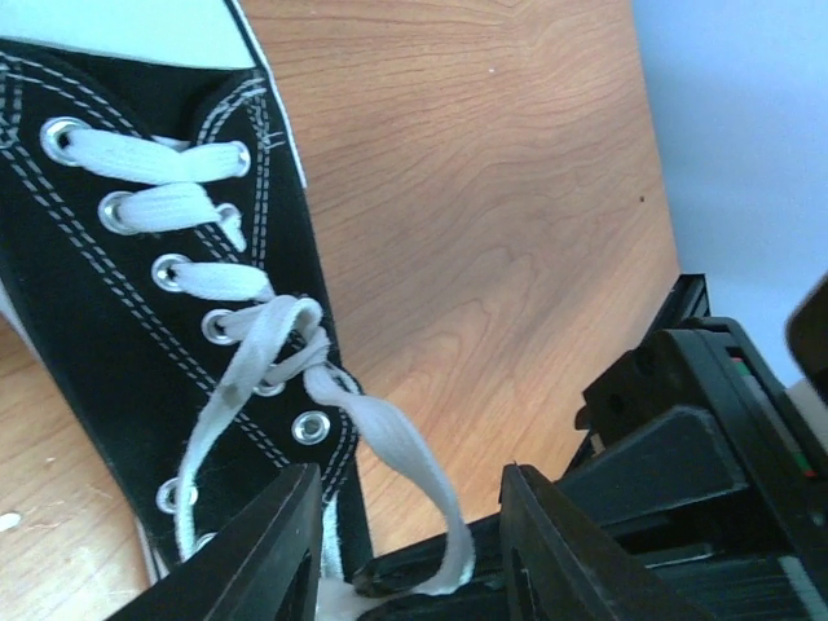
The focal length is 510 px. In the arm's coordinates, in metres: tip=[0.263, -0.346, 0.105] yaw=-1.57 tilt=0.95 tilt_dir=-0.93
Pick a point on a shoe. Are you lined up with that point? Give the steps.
Shoe: at (162, 281)
Spot straight below the gripper: (254, 454)
Gap right in the image ≈ -0.025 m
Gap up in the image ≈ 0.043 m
Image right, in the arm's axes = (cos(yaw), sin(yaw)) = (cos(-1.57), sin(-1.57)) = (0.001, -1.000)
Image up, in the arm's axes = (-sin(yaw), cos(yaw)) = (1.000, 0.001)
Move = gap right × image right + gap up × image up = -0.025 × (0.001, -1.000) + 0.043 × (1.000, 0.001) = (0.043, 0.025) m
New position = tip + move = (0.263, -0.346) + (0.043, 0.025) = (0.306, -0.321) m
Length of the move = √(0.043² + 0.025²) = 0.050 m
Lined up (within 0.02 m)? 0.050 ≥ 0.02, so no
